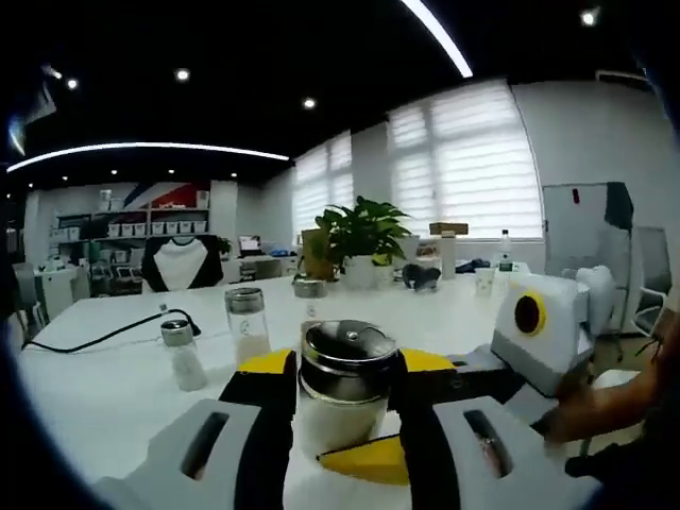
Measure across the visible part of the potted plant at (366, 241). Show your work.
Real span ≈ 32.0 cm
Opposite edges: (326, 254), (405, 229)
Apparent span = √((405 − 326)² + (254 − 229)²) = 83 px
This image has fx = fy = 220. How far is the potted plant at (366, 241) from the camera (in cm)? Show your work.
Distance = focal length × real span / apparent span = 220 × 32.0 / 83 = 84.8 cm
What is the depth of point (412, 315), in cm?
51.8
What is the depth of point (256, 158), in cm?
439.7
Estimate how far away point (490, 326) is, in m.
0.378
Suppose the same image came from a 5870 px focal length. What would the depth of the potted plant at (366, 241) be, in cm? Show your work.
Distance = focal length × real span / apparent span = 5870 × 32.0 / 83 = 2263.1 cm
